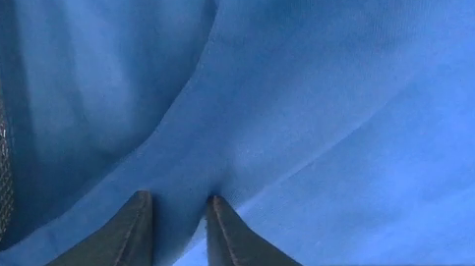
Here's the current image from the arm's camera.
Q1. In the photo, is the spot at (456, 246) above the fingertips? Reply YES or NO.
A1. NO

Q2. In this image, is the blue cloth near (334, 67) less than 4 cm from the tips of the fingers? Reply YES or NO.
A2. NO

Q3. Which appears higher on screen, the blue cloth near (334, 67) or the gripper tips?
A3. the blue cloth near (334, 67)

